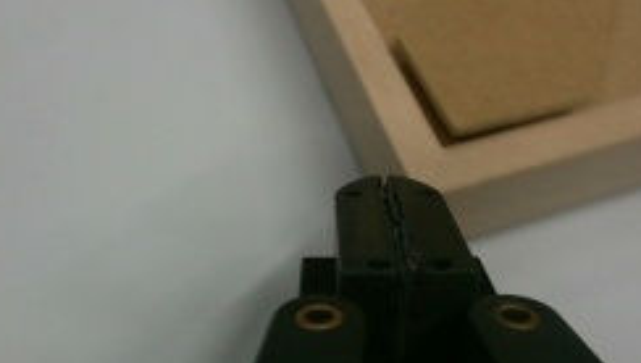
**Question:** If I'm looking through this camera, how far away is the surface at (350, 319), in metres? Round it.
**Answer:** The depth is 0.07 m.

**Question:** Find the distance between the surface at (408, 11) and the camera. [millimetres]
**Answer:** It's 135 mm away.

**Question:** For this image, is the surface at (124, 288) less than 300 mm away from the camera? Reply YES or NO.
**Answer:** YES

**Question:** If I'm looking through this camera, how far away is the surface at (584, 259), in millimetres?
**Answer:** Estimated at 130 mm.

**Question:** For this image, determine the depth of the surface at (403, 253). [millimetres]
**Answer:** 79 mm or so.

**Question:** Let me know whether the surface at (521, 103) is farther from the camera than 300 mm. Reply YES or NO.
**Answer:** NO

